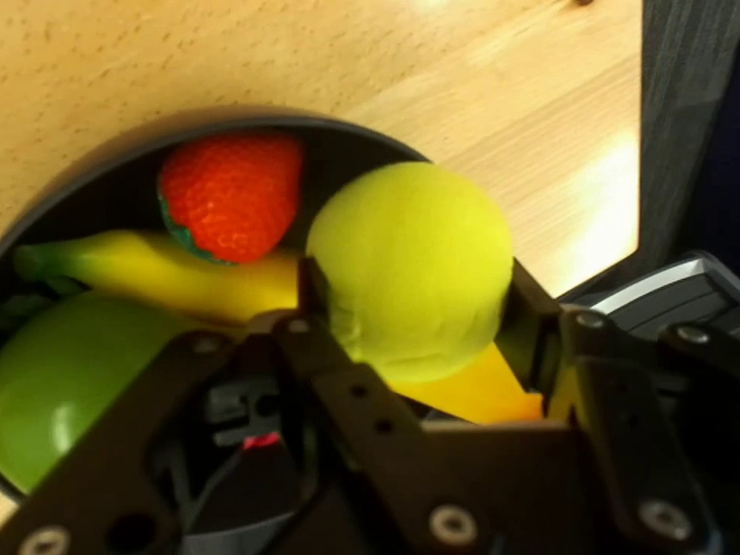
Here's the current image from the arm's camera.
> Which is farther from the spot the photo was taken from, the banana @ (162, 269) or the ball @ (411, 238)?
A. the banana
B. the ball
A
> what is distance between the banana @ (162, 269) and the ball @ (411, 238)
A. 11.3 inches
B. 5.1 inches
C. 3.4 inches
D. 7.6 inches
C
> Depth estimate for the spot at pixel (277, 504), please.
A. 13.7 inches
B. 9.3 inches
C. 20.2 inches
B
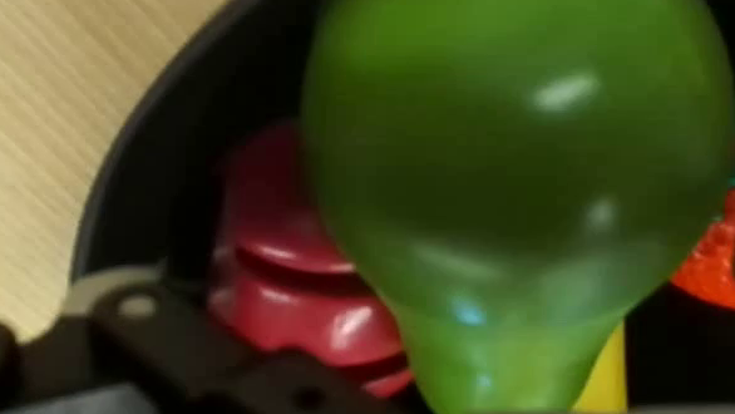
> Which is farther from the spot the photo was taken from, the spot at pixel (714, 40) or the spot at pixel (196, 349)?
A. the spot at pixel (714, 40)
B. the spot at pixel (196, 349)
A
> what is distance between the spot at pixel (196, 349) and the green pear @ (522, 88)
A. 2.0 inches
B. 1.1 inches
A
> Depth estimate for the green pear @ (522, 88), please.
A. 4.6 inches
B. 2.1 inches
A
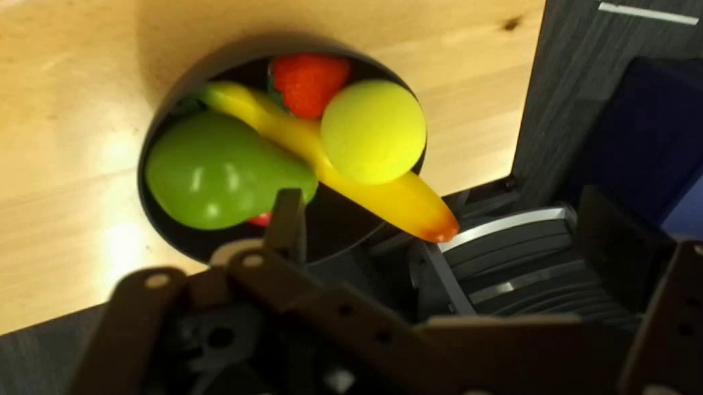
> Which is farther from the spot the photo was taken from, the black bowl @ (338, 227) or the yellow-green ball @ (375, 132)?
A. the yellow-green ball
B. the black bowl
B
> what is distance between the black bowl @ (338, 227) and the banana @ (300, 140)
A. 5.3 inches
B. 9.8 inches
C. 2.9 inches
C
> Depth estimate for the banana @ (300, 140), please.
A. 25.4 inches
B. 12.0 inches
B
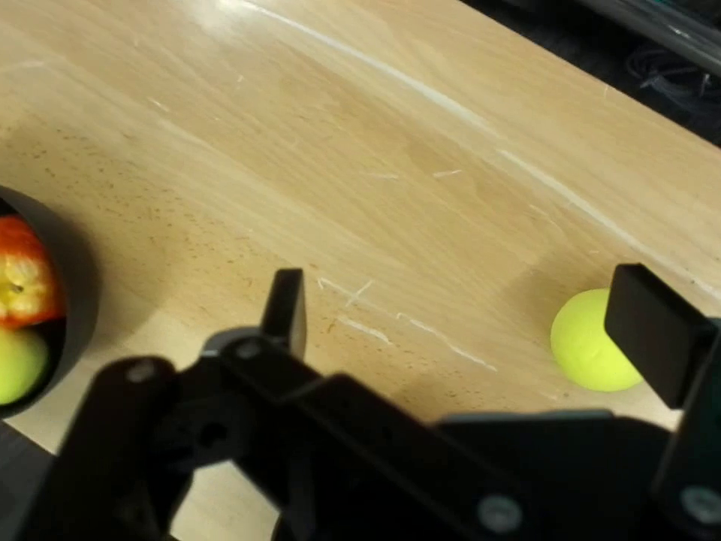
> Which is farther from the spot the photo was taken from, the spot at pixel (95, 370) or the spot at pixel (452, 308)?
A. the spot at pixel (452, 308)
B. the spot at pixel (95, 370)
B
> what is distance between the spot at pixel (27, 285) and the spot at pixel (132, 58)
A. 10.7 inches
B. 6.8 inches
B
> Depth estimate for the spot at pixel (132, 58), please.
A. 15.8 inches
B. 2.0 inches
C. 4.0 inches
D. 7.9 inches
A
